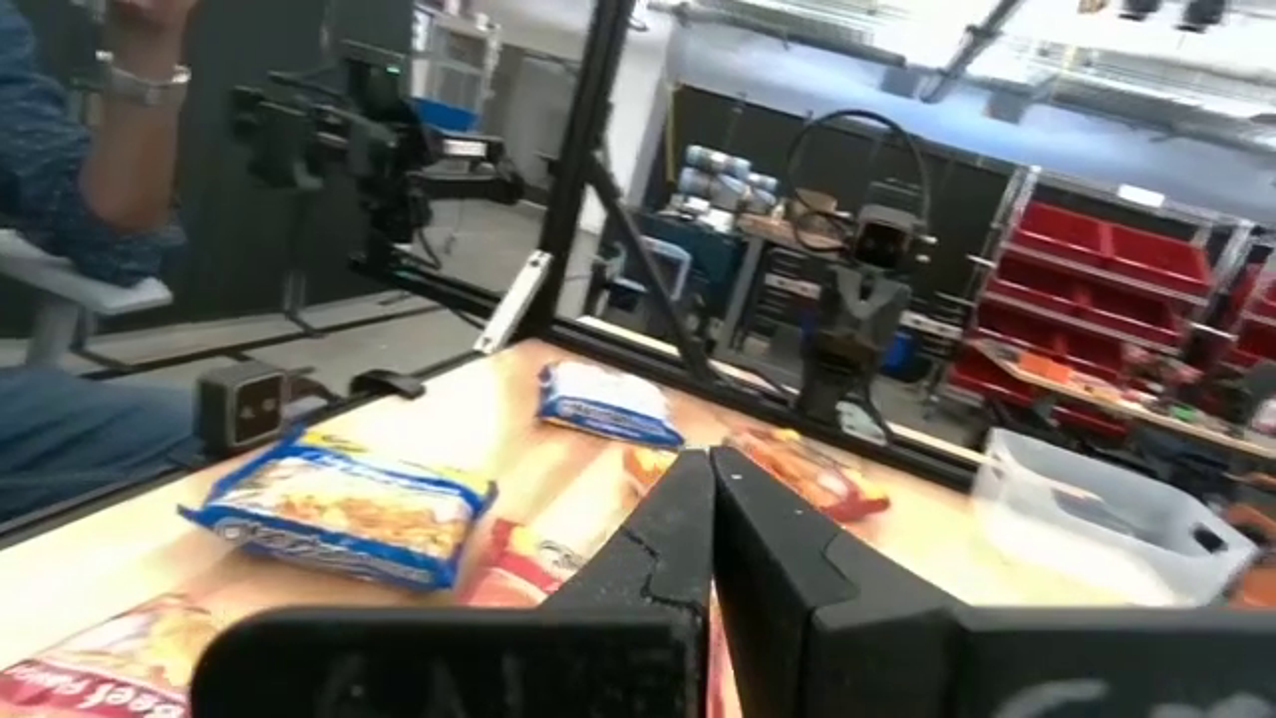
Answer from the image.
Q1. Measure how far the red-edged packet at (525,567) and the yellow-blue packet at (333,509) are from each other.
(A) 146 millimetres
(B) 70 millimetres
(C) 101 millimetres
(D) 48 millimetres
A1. C

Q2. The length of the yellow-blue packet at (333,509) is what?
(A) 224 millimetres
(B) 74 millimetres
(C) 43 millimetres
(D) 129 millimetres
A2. D

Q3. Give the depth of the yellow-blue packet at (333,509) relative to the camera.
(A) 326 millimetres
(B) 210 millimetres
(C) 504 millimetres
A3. A

